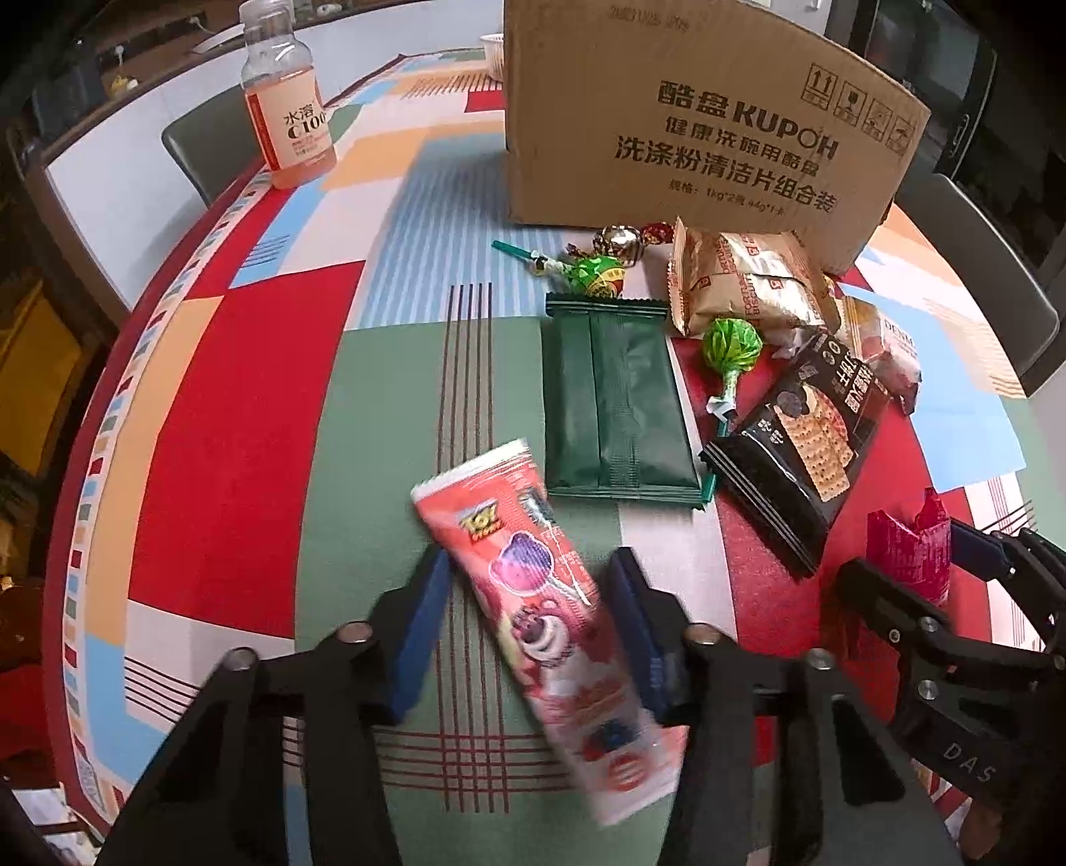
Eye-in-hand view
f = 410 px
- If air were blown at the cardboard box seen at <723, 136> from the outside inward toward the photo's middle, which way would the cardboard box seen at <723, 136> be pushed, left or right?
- left
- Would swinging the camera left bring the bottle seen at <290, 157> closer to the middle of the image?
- yes
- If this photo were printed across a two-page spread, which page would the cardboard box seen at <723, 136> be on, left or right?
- right
